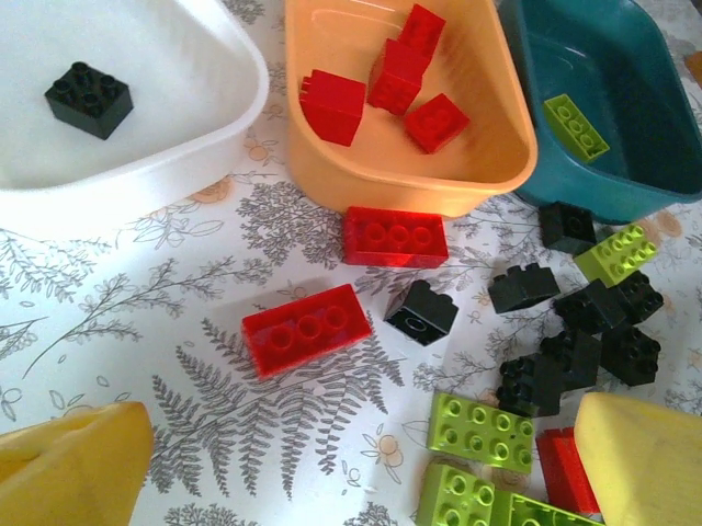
Question: Planning a pinch grasp on the lime-green brick located at x=472, y=430: how wide is it?
Answer: 3 cm

Question: Estimate the distance between the camera and the lime brick located at x=566, y=119.
Answer: 37 cm

Question: Which of these is closer to the viewer: the orange tub or the lime-green brick located at x=472, y=430?
Answer: the lime-green brick

